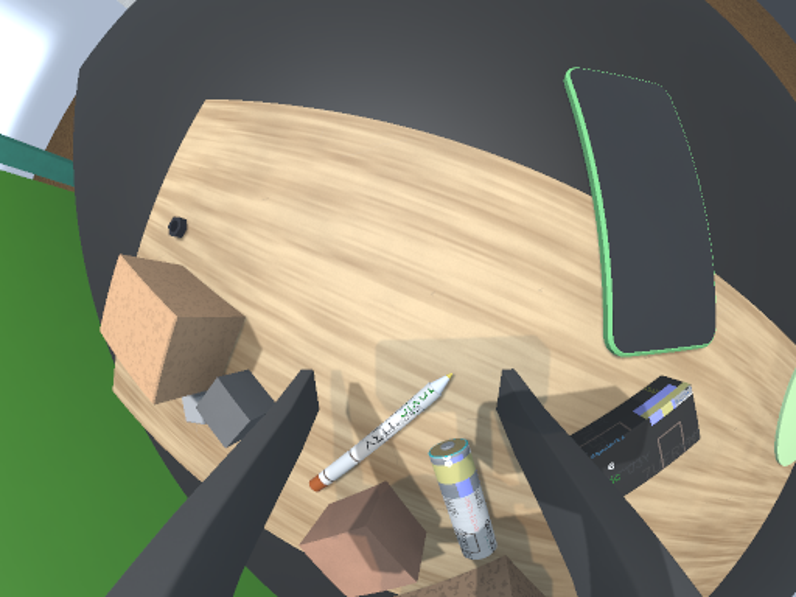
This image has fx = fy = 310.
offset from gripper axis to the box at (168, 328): 101 mm to the left, 25 mm up
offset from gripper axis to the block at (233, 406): 81 mm to the left, 17 mm down
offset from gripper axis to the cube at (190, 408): 123 mm to the left, 33 mm down
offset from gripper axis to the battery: 25 mm to the right, 49 mm down
